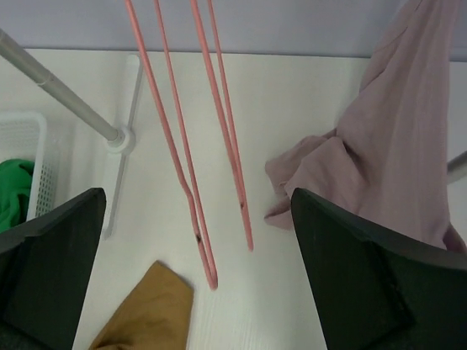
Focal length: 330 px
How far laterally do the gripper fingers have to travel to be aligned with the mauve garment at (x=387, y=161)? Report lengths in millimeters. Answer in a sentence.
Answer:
Centering the tool tip on the mauve garment at (x=387, y=161) calls for a sideways translation of 220 mm right.
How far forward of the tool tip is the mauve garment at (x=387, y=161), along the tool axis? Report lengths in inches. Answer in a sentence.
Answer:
In the pointing direction, the distance still to close between the jaws and the mauve garment at (x=387, y=161) is 6 in.
